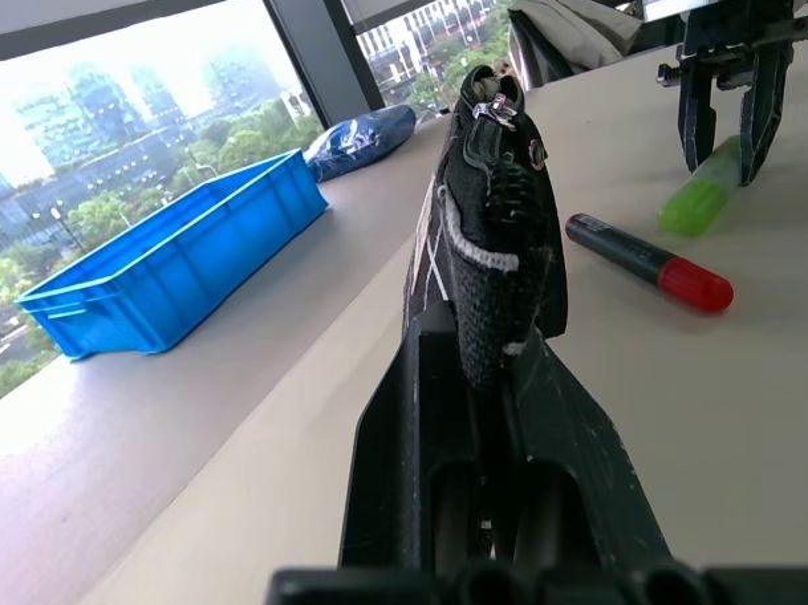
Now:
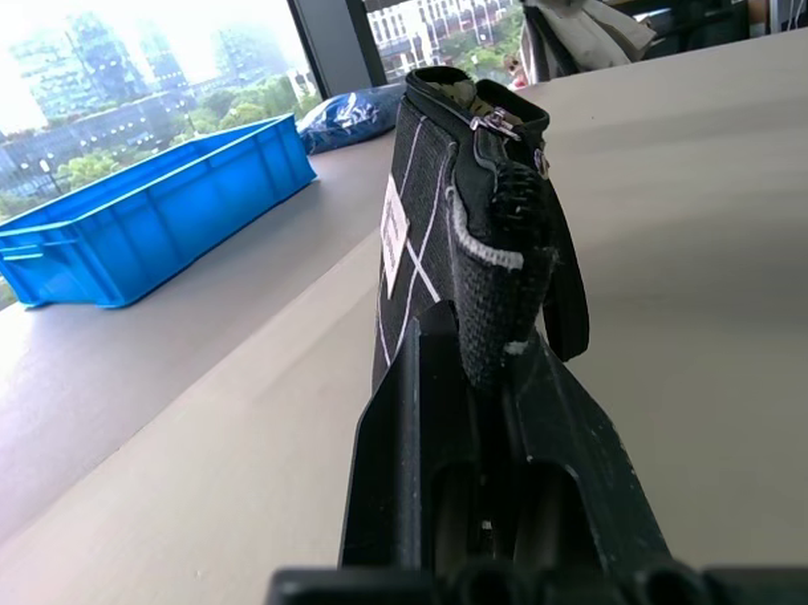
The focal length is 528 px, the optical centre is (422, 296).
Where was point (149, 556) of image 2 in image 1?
[236, 584]
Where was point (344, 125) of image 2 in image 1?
[348, 151]
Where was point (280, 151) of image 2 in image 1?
[292, 186]
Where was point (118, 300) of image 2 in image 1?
[159, 345]
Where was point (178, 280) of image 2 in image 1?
[211, 320]
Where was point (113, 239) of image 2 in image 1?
[148, 289]
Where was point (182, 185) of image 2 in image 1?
[205, 229]
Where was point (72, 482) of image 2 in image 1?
[151, 522]
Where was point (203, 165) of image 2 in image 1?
[223, 209]
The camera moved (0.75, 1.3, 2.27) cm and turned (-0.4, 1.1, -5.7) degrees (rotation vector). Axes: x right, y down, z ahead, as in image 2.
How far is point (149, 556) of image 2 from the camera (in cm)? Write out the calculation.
Match in image 1: (236, 584)
Lens distortion: small
With the camera's turn undone = (236, 584) rotated by (0.4, -1.1, 5.7) degrees = (198, 561)
Disparity in x = 198 - 149 = 49 px
Pixels from centre = 198 - 422 = -224 px
Depth = (focal length × move right - pixels from centre × move ahead) / disparity = (528 × 0.75 - (-224) × 2.27) / 49 = (396 - (-508.48)) / 49 = 904.48 / 49 = 18.5 cm
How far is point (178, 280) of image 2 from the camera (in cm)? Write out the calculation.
Match in image 1: (211, 320)
Lens distortion: small
With the camera's turn undone = (211, 320) rotated by (0.4, -1.1, 5.7) degrees = (198, 295)
Disparity in x = 198 - 178 = 20 px
Pixels from centre = 198 - 422 = -224 px
Depth = (focal length × move right - pixels from centre × move ahead) / disparity = (528 × 0.75 - (-224) × 2.27) / 20 = (396 - (-508.48)) / 20 = 904.48 / 20 = 45.2 cm
